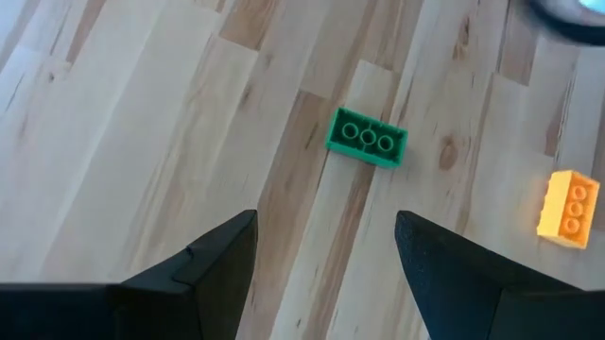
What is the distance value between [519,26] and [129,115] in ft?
1.279

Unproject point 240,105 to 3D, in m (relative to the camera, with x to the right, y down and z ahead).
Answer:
(-0.055, -0.058, 0.262)

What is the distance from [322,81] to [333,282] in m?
0.176

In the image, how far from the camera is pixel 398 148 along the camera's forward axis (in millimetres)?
259

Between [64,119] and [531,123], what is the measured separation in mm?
423

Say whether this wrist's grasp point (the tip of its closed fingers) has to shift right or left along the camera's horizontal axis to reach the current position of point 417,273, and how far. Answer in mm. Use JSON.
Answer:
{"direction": "right", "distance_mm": 24}

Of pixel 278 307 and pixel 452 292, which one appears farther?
pixel 278 307

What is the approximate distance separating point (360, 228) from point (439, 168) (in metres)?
0.094

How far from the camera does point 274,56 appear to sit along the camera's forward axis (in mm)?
272

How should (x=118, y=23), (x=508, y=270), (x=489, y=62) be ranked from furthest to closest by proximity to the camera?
(x=489, y=62) > (x=118, y=23) > (x=508, y=270)

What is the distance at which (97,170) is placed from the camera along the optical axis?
0.780 ft

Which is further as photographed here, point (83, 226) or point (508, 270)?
point (83, 226)

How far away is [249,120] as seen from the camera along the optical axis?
10.29 inches

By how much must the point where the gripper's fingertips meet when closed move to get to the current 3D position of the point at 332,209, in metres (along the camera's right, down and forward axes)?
(0.014, 0.012, 0.153)

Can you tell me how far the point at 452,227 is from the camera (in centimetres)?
27.8

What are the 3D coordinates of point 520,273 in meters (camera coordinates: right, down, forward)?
(0.047, 0.022, 0.065)

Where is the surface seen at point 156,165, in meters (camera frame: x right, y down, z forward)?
(-0.119, -0.006, 0.245)

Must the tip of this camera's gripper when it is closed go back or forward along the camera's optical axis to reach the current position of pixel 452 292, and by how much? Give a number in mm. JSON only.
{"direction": "back", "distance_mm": 34}

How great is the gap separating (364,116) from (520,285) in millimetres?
206

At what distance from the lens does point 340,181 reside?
0.267 m

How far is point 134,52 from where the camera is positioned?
25.4cm

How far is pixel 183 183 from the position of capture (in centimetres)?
24.7

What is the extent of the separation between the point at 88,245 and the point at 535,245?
38.8 centimetres

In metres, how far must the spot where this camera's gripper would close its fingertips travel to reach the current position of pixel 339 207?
0.156

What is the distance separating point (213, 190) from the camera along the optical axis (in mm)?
249

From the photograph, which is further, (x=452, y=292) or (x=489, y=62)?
(x=489, y=62)

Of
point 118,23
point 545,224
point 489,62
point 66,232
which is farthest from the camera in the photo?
point 489,62
